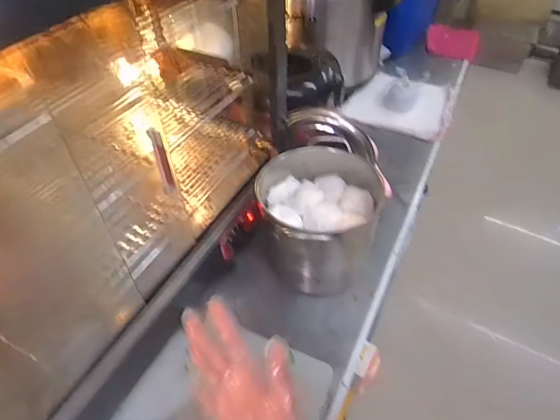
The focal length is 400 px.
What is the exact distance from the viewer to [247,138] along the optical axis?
2.750ft

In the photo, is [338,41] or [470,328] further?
[470,328]

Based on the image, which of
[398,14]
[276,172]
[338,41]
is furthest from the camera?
[398,14]

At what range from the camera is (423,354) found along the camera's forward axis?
1.333 meters

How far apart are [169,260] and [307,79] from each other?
0.499 metres

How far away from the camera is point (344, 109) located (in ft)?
4.114

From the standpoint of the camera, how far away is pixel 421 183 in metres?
1.008

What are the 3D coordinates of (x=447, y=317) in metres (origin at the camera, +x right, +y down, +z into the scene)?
(0.575, 0.369, 1.369)

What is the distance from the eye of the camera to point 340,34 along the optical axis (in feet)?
3.620

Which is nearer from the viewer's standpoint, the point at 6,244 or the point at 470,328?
the point at 6,244

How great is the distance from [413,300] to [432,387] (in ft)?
0.974

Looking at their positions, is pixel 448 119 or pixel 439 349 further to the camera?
pixel 439 349

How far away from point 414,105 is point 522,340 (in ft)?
2.562

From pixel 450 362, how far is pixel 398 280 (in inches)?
11.91

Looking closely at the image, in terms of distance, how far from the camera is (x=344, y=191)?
750 millimetres

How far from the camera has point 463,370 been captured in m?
1.266

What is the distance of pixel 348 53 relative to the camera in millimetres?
1140

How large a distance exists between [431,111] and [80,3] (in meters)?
0.905

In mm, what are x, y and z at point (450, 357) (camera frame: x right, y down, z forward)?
(554, 478, 1294)

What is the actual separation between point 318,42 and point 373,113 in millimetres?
264

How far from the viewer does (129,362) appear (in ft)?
2.032

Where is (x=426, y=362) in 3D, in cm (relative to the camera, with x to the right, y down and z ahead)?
(49.1, 51.1, 133.4)

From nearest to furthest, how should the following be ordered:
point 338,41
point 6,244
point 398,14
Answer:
point 6,244, point 338,41, point 398,14
